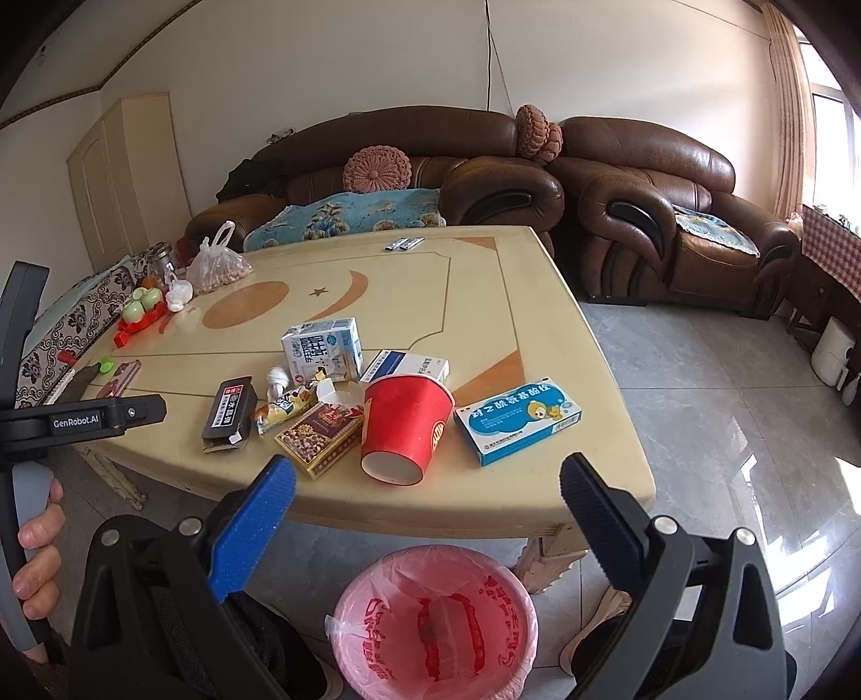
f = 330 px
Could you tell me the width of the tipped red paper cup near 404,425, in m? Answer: Something like 0.068 m.
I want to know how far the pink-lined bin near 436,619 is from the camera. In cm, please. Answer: Looks like 50.8 cm.
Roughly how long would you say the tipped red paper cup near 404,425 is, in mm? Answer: It's 100 mm long.
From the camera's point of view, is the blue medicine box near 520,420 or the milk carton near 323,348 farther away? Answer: The milk carton is farther.
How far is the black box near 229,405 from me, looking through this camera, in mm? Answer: That's 334 mm.
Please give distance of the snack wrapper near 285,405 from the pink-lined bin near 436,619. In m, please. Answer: Just about 0.518 m.
